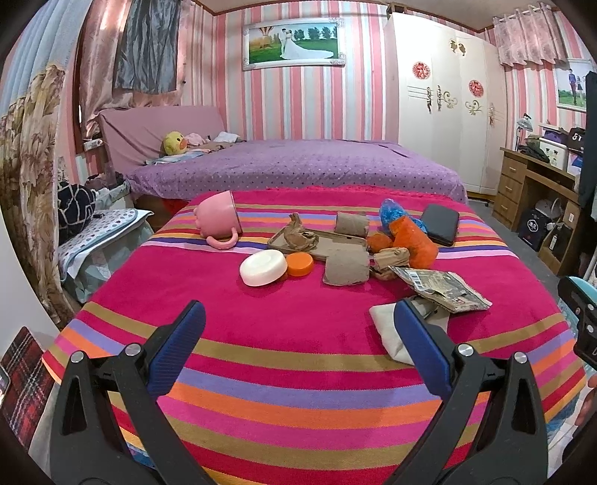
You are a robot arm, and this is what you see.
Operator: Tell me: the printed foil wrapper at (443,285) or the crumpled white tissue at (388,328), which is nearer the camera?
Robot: The crumpled white tissue.
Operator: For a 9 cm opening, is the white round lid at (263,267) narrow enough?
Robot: Yes.
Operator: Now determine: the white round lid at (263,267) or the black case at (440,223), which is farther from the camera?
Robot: The black case.
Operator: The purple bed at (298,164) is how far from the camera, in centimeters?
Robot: 112.2 cm.
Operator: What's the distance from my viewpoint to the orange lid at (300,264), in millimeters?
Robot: 302 mm.
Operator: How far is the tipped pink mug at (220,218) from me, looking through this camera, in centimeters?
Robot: 35.7 cm.
